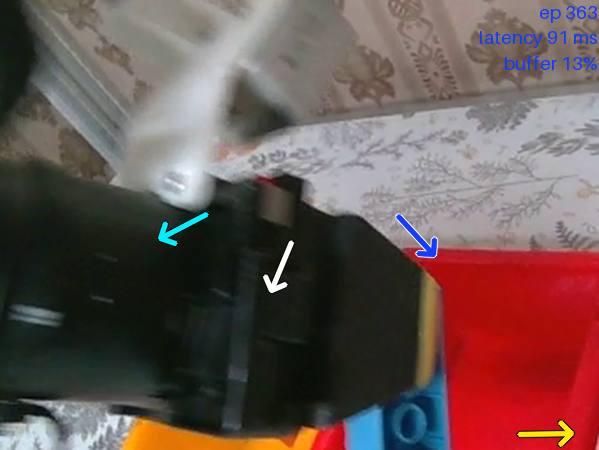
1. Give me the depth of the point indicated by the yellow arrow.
0.246 meters
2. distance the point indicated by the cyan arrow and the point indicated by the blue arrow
0.206 meters
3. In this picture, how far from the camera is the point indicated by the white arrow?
0.158 meters
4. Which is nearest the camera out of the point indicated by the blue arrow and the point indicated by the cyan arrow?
the point indicated by the cyan arrow
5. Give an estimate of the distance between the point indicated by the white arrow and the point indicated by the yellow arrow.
0.155 meters
